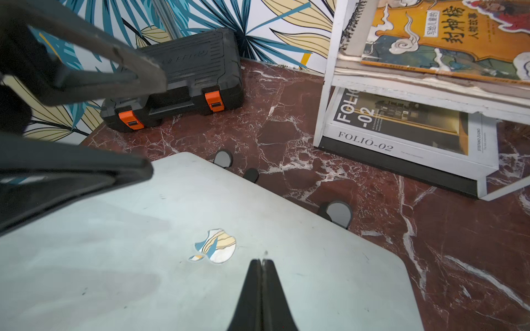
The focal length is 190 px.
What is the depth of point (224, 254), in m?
0.170
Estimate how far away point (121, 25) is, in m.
0.577
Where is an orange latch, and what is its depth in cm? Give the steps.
Position in the image: (214, 100)
Edges: (211, 92), (218, 111)
Apparent span = sqrt((218 - 211)^2 + (111 - 92)^2) = 20 px
Real span ≈ 5.0 cm
Distance from the camera = focal length * real span / apparent span = 190 * 5.0 / 20 = 47.5 cm
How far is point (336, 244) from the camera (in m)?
0.190
